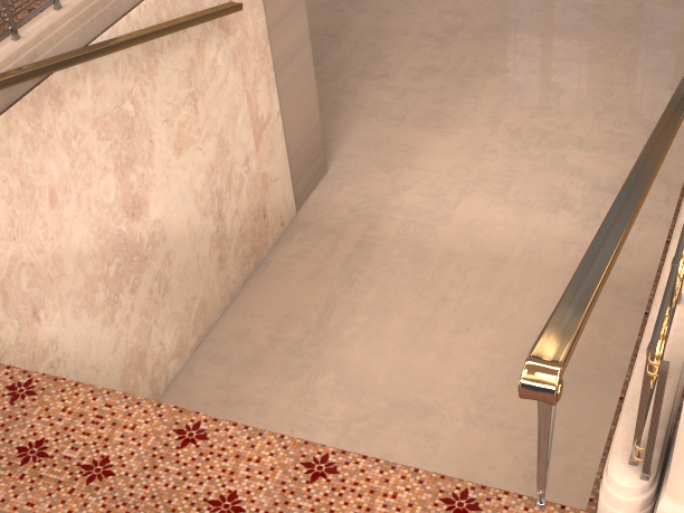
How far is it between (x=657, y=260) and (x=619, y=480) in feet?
20.7

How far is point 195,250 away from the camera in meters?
8.53

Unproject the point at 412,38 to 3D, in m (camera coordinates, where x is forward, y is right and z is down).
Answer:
(13.23, 0.94, -2.83)

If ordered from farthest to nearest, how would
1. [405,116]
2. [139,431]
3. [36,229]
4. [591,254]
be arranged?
[405,116], [36,229], [139,431], [591,254]

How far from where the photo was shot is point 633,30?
12.9 meters

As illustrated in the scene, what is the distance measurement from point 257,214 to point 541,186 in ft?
9.88

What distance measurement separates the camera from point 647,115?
11.2 m

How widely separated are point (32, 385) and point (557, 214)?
264 inches

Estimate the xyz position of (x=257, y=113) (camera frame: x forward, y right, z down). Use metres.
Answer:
(9.18, -0.76, -1.28)

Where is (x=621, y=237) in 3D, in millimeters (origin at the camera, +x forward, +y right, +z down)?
(3849, 1102, -76)

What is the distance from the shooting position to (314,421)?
26.1 feet

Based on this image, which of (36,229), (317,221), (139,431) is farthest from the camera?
(317,221)

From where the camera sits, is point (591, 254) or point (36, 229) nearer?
point (591, 254)

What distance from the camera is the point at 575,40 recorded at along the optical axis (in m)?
12.8

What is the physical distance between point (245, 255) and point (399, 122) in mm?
3103

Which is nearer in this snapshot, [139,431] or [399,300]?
[139,431]

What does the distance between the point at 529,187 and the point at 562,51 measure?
303 centimetres

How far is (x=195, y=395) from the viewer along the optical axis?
8.36 m

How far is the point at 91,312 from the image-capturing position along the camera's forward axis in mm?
7299

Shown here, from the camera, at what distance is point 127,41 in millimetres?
6903

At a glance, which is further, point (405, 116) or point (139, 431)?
point (405, 116)

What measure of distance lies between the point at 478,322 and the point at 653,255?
1899 millimetres

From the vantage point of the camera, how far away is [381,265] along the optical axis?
31.2 ft
